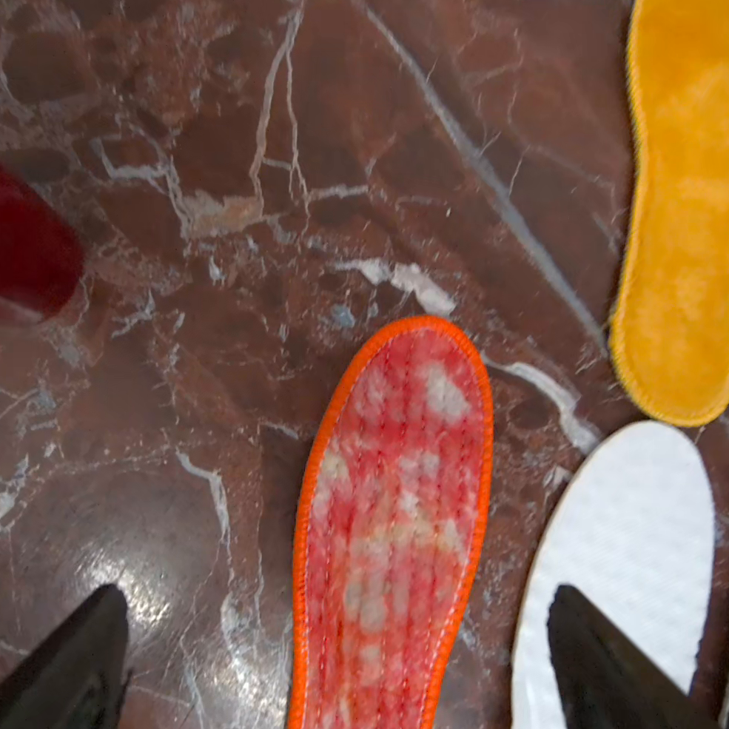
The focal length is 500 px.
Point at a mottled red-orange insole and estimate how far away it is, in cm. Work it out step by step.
Position in the image: (391, 515)
Edges: (295, 541), (476, 560)
Size in pixels = sqrt((476 - 295)^2 + (560 - 541)^2) = 182 px
Actual size ≈ 7.0 cm
Distance = focal length * actual size / size in pixels = 500 * 7.0 / 182 = 19.2 cm
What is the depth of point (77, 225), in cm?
20.1
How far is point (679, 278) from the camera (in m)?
0.220
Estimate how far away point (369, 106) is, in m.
0.223
